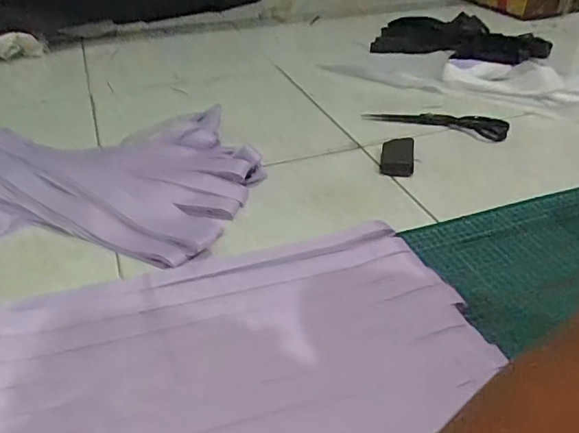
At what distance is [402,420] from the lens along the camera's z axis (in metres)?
0.419

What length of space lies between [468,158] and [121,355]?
57.6 cm

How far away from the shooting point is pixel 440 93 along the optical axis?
97.2 cm

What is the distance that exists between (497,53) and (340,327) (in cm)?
88.1

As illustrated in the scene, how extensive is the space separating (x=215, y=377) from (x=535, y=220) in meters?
0.452

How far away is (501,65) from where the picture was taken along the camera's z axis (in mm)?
1090

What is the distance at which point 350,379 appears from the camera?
0.451 meters

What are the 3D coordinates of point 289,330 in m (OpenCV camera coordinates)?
(0.000, 0.112, 0.508)

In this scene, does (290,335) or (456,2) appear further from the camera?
(456,2)

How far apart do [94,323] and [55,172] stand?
0.872 feet

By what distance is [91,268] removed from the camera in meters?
0.606

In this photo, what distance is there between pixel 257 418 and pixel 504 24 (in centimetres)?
123.7

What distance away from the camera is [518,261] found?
2.009 ft

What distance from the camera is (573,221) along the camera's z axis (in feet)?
2.170

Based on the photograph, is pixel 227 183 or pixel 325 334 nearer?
pixel 325 334

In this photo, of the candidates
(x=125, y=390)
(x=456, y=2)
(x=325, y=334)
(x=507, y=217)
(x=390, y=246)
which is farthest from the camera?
(x=456, y=2)

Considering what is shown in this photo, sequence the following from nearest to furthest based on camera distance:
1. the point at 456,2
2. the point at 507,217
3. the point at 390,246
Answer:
the point at 390,246 → the point at 507,217 → the point at 456,2

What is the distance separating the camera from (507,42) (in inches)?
46.40

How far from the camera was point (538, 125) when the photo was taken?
901 mm

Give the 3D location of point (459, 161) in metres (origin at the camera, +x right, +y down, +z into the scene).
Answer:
(0.258, -0.084, 0.788)

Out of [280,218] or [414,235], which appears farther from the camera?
[280,218]

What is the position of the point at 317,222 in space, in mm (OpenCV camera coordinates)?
(38, 8, 714)

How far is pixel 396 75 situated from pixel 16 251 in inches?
30.31
